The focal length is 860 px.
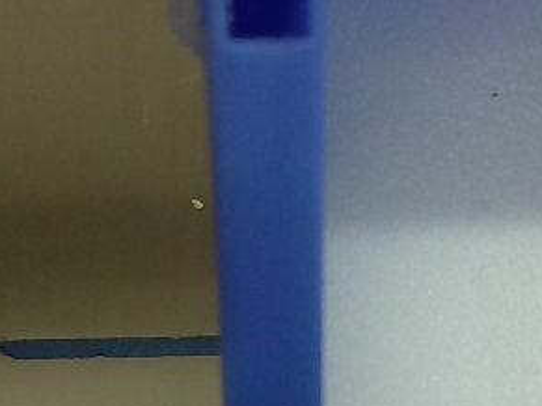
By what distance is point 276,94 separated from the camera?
9.5 centimetres

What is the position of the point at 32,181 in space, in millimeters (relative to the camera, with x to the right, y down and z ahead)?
(-108, -10, 385)

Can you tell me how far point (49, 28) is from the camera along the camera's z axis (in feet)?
1.222

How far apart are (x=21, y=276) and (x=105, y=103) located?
9.0 cm

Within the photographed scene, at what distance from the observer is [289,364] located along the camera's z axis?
103mm

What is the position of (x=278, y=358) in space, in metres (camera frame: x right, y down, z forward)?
(0.001, 0.019, 0.103)

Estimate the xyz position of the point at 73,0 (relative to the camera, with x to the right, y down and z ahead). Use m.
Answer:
(-0.084, -0.086, 0.371)

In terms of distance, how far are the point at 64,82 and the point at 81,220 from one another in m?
0.062

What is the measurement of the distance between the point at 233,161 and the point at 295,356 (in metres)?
0.025

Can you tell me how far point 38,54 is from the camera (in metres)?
0.374

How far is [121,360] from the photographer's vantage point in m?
0.407

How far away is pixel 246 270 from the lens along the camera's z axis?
99mm

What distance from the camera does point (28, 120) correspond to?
1.246ft

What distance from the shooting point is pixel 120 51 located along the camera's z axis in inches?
14.86

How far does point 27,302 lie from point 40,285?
11 mm

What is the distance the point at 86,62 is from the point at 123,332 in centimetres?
12.6

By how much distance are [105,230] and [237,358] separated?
0.984 feet

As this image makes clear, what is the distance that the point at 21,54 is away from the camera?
1.226 ft
